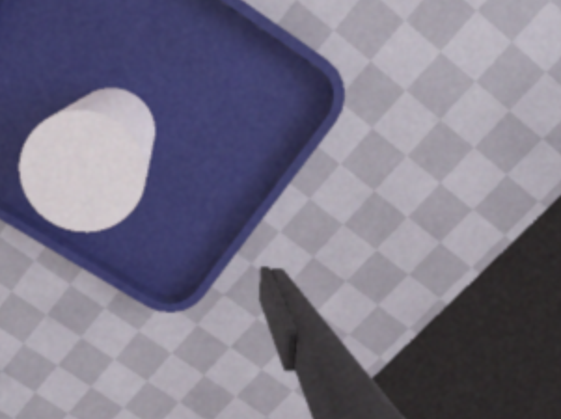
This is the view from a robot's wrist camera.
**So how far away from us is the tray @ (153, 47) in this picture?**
Approximately 20.6 cm.

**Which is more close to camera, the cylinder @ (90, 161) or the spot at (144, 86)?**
the cylinder @ (90, 161)

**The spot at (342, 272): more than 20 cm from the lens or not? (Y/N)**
Y

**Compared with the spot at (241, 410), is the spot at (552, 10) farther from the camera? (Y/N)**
N

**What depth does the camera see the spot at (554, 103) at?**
27.2 cm or so.

